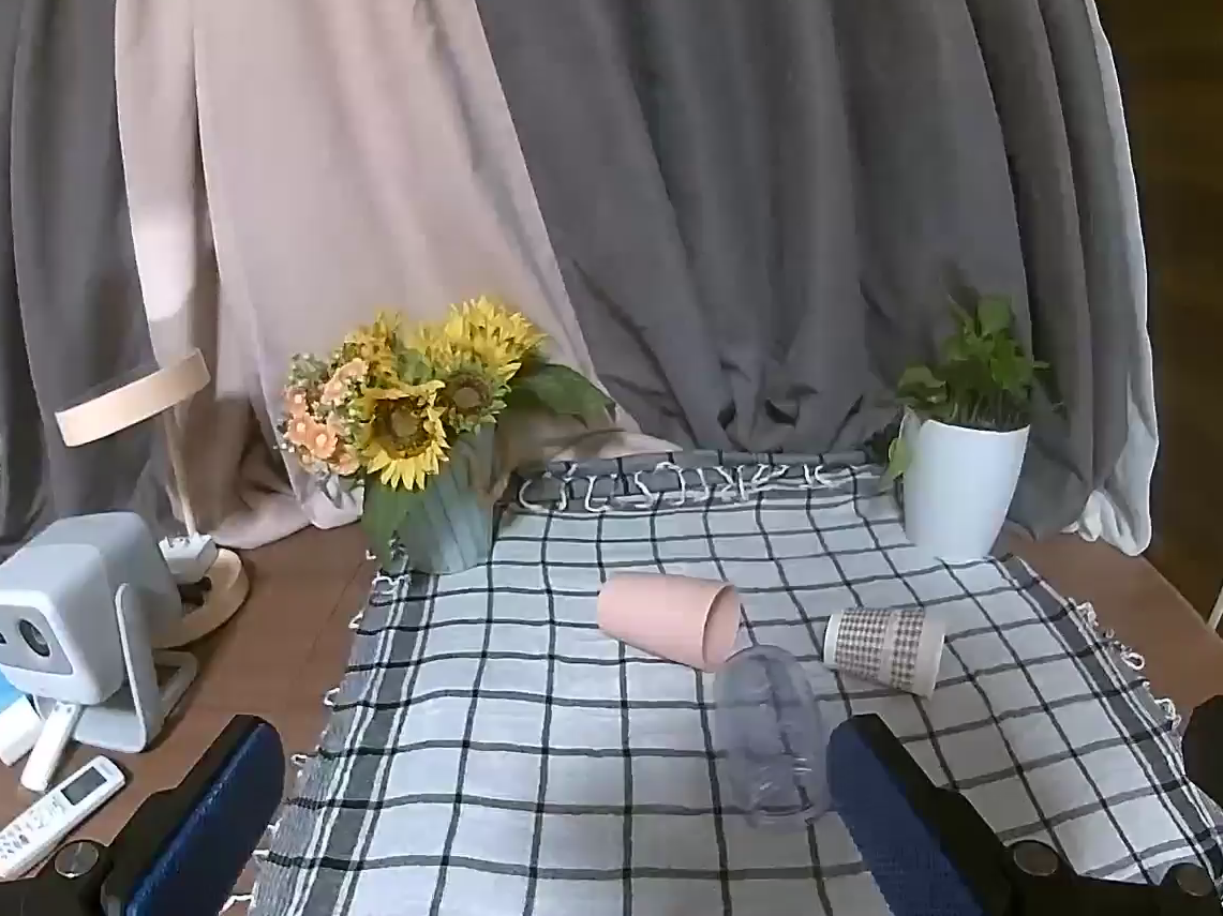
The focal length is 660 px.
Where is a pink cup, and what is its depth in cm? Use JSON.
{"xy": [668, 618], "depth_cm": 51.3}
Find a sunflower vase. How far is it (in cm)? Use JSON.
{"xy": [435, 449], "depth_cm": 54.6}
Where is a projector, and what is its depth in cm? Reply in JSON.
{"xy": [71, 620], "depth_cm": 41.7}
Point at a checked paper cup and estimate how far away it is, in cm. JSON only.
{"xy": [882, 647], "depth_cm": 45.5}
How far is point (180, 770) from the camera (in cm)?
47.9
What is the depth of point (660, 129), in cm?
58.8
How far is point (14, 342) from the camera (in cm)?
67.8
